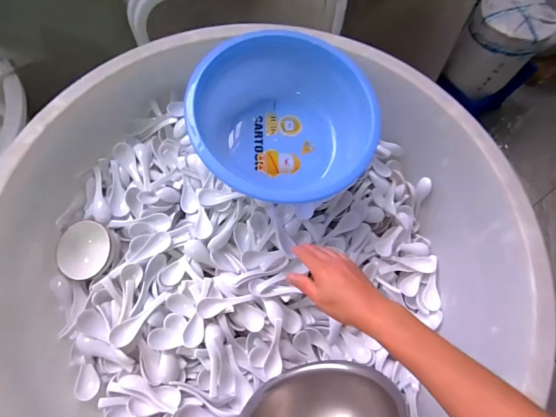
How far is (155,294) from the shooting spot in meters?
0.585

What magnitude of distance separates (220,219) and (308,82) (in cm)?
32.4

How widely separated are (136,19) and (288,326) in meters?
0.744

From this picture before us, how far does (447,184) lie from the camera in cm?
66.0

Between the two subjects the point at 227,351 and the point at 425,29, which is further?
the point at 425,29

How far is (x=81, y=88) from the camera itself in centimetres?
56.6

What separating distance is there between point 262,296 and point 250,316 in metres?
0.044

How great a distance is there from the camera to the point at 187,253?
1.995ft

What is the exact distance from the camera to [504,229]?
1.759 feet

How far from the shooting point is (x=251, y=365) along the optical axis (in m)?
0.590

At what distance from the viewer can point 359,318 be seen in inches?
13.73

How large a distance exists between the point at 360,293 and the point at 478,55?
3.835 feet

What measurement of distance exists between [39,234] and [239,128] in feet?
1.300

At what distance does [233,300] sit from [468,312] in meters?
0.432

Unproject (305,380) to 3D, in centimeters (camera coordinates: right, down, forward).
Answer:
(4.7, 29.4, 54.6)

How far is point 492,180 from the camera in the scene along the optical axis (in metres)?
0.553

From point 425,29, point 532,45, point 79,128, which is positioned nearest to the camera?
point 79,128

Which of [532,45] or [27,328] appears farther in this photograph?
[532,45]

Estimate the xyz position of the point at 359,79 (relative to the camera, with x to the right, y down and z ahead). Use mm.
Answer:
(145, -230, 570)

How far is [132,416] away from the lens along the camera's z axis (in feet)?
1.705

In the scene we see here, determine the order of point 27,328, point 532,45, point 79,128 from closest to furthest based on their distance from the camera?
point 27,328 → point 79,128 → point 532,45

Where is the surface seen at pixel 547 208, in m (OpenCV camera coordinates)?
(1.130, 0.001, 1.340)

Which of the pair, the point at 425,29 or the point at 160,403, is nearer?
the point at 160,403
